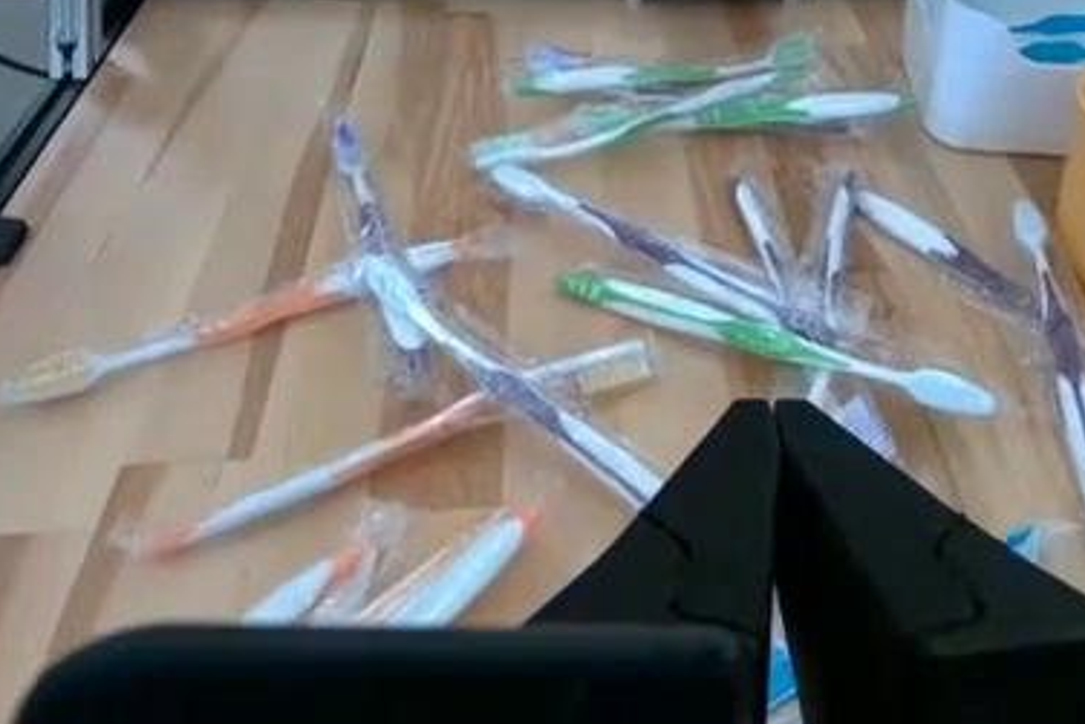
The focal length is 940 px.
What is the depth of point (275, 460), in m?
0.334
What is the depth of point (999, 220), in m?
0.464
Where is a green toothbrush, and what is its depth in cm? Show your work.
Location: (636, 301)
Opposite edges: (558, 277), (993, 405)
Size in pixels = √((993 - 558)² + (405 - 277)²) = 453 px
Actual size ≈ 18.6 cm
Depth = focal length · actual size / size in pixels = 940 · 18.6 / 453 = 38.6 cm
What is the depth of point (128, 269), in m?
0.402
